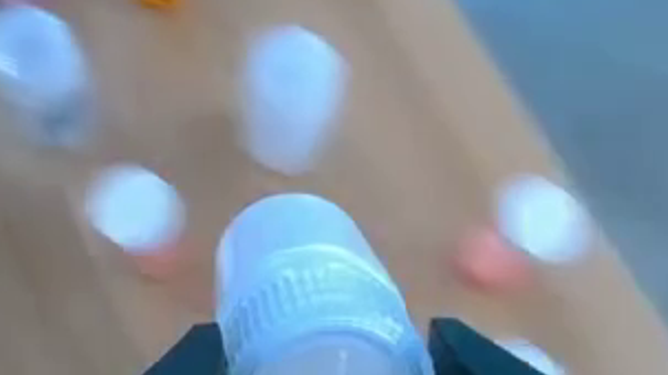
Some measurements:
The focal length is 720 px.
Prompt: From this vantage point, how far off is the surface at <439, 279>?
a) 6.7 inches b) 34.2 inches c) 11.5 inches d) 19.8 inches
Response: c) 11.5 inches

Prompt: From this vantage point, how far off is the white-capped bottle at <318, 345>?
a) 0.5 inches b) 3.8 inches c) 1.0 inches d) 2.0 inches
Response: b) 3.8 inches

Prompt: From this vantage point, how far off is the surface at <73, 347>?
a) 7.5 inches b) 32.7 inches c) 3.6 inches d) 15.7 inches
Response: d) 15.7 inches

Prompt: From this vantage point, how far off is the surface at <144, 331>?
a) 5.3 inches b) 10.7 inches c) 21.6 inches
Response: b) 10.7 inches

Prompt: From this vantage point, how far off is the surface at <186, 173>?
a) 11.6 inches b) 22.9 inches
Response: a) 11.6 inches

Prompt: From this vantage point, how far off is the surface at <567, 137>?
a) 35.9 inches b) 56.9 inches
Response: b) 56.9 inches

